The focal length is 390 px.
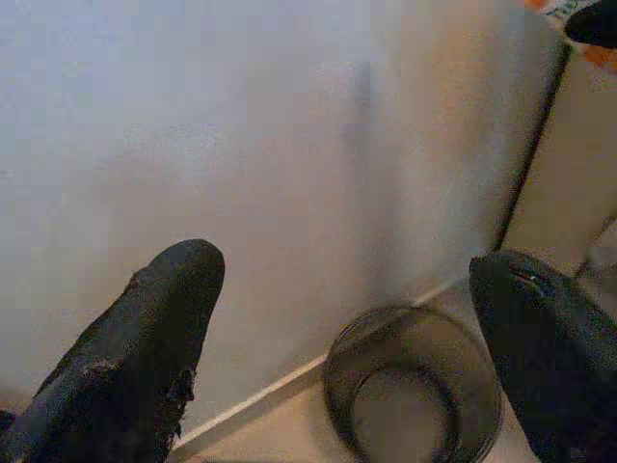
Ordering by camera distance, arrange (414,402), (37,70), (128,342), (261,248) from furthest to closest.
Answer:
(414,402)
(261,248)
(37,70)
(128,342)

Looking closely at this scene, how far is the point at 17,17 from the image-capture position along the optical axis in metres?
0.210

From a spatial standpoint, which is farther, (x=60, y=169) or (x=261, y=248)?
(x=261, y=248)

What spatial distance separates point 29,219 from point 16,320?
11.8 centimetres

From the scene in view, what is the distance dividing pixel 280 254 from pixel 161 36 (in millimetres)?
272

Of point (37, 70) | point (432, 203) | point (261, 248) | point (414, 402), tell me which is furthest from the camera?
point (414, 402)

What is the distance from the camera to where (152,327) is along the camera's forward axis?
6.5cm

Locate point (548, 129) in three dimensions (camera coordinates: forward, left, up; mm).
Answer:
(519, -312, 138)

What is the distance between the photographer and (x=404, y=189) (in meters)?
0.494

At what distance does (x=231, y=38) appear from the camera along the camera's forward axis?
26.7 centimetres

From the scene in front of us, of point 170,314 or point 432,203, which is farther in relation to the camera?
point 432,203

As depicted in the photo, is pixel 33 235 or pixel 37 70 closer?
pixel 37 70

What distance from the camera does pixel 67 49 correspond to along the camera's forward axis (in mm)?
229

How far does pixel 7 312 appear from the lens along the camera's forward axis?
1.104ft

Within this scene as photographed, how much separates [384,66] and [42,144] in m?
0.273

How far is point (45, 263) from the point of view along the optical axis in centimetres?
32.2

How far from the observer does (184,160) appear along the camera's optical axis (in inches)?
12.47

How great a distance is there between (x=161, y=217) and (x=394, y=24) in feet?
0.839

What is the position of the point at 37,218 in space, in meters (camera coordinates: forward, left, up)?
(0.291, 0.205, 0.011)

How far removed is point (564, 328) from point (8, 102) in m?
0.295

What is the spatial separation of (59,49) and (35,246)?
15.7 cm

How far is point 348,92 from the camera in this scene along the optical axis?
34.9cm

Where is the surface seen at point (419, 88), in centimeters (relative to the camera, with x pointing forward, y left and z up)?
(38.6, -10.6, 14.3)
